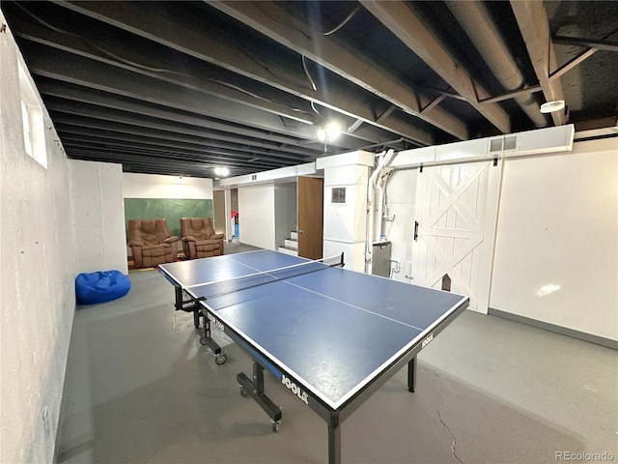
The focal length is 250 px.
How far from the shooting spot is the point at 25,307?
1151 millimetres

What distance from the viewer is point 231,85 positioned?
1.98 metres

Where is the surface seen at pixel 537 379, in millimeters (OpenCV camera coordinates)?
(2055, 1325, 2256)

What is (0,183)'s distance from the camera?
89cm

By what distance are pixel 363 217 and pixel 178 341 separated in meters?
3.13

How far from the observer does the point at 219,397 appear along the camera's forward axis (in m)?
2.02

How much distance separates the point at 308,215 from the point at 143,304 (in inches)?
130

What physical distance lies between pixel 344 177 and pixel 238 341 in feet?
11.0

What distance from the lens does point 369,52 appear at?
1.84 meters

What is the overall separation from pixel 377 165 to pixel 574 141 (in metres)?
2.37

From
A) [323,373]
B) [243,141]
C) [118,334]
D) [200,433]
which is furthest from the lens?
[243,141]

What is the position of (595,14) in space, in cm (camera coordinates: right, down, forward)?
(175, -133, 153)

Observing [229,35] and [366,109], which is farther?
[366,109]

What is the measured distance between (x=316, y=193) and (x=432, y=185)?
2328 mm

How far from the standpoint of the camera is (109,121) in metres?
2.98

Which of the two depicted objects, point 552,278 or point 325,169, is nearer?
point 552,278

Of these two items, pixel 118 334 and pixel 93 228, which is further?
pixel 93 228

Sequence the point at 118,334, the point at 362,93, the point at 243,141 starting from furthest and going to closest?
the point at 243,141 → the point at 118,334 → the point at 362,93

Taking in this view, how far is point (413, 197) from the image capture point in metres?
4.37

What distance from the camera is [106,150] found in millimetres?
4512

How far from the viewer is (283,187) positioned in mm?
7441

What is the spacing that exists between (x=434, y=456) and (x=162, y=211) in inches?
315

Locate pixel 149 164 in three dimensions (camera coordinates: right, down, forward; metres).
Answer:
(-3.98, -1.67, 6.25)
